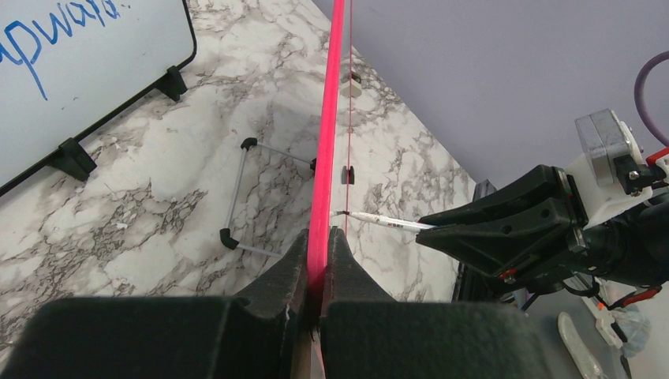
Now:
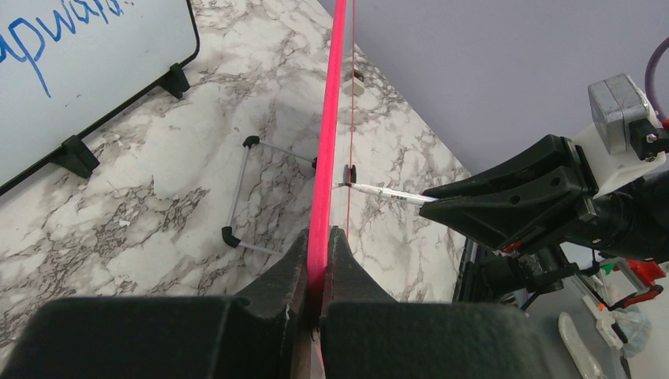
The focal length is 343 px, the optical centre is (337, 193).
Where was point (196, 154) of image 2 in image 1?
[194, 156]
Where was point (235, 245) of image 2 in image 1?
[233, 247]
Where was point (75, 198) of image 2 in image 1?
[72, 201]
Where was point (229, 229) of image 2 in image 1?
[227, 231]
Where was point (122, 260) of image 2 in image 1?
[120, 262]
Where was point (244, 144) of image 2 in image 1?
[242, 146]
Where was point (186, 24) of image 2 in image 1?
[183, 27]
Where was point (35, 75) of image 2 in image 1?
[31, 78]
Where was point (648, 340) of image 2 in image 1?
[648, 340]
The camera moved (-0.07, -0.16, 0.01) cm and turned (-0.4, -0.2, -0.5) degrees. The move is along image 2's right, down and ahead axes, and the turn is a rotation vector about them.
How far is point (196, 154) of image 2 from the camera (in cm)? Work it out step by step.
In image 1: (194, 156)
Lens distortion: small
With the camera's turn undone = (194, 156) rotated by (0.4, 0.2, 0.5) degrees = (196, 152)
Disparity in y = 152 - 154 = -2 px, too small to triangulate
Estimated depth ≈ 39.0 cm
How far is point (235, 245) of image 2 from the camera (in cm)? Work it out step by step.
In image 1: (233, 247)
Lens distortion: small
With the camera's turn undone = (233, 247) rotated by (0.4, 0.2, 0.5) degrees = (234, 244)
Disparity in x = 234 - 235 = -1 px, too small to triangulate
Estimated depth ≈ 36.4 cm
